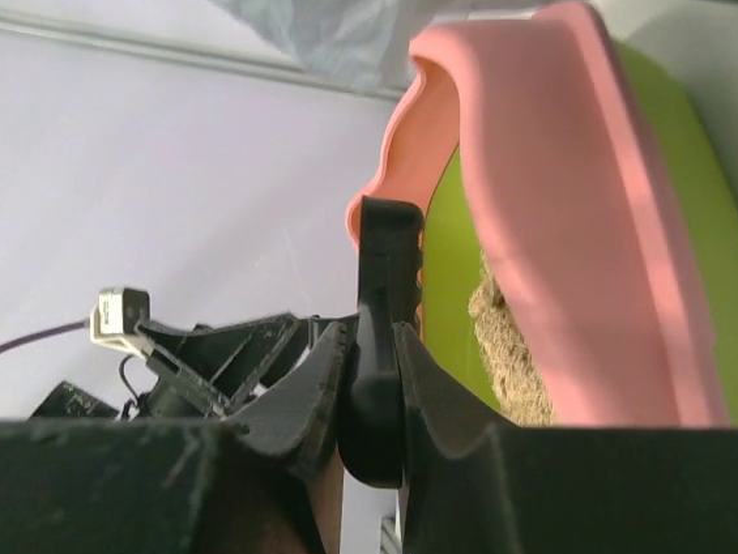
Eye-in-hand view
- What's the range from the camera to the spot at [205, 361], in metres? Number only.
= 0.389
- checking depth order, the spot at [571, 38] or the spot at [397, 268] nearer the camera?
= spot at [397, 268]
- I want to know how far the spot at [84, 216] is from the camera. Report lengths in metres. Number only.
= 0.775
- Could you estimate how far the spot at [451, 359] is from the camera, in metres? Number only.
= 0.447
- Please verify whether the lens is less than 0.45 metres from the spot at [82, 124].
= no
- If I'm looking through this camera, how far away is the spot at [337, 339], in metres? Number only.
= 0.127
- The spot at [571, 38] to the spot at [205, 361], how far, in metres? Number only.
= 0.323
